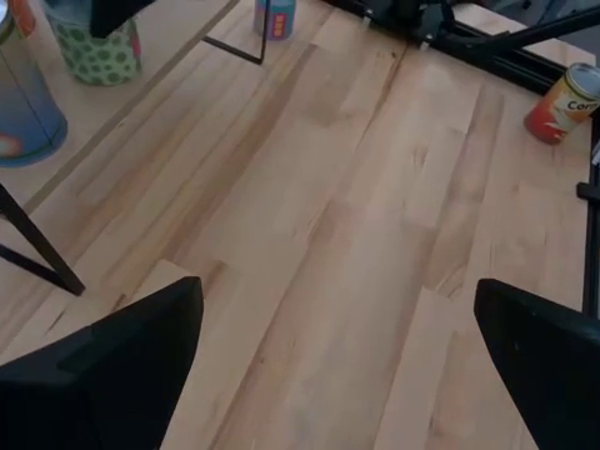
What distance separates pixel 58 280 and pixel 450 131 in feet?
1.78

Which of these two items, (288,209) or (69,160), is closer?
(69,160)

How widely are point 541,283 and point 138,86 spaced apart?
502 millimetres

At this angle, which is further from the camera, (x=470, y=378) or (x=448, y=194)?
(x=448, y=194)

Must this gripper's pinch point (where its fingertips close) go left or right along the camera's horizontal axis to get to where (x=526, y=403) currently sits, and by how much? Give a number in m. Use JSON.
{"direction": "right", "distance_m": 0.037}

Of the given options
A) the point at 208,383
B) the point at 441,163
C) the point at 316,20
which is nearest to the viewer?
the point at 208,383

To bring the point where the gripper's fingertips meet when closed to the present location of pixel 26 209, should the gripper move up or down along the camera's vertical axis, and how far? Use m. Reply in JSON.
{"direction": "up", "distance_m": 0.031}

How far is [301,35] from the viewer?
652 mm

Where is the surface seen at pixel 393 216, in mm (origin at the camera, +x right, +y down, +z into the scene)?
(118, -10, 509)

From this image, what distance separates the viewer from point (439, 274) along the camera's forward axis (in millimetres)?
478

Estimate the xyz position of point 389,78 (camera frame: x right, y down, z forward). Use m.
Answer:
(0.141, -0.232, 0.636)

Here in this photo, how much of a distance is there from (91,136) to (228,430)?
0.916 feet

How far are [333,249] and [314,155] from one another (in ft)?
0.45

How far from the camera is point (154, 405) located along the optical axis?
0.260 feet

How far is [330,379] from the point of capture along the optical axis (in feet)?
1.32

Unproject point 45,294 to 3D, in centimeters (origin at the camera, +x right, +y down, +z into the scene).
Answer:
(-25.1, 6.8, 40.1)

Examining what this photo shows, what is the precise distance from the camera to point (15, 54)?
0.24 meters

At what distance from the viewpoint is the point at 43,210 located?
0.44m

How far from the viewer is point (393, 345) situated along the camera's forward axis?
16.88 inches

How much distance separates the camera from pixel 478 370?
16.90 inches

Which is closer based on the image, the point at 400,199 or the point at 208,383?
the point at 208,383

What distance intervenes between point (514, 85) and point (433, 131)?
21.3cm

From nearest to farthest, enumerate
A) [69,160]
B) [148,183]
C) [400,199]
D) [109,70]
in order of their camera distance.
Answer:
[69,160]
[109,70]
[148,183]
[400,199]

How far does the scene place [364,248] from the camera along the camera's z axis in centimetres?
48.1

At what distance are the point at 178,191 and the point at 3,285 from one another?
19.5 cm

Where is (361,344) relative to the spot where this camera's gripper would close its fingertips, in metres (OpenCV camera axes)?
(0.053, 0.106, 0.315)

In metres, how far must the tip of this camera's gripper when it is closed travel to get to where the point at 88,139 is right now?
0.29
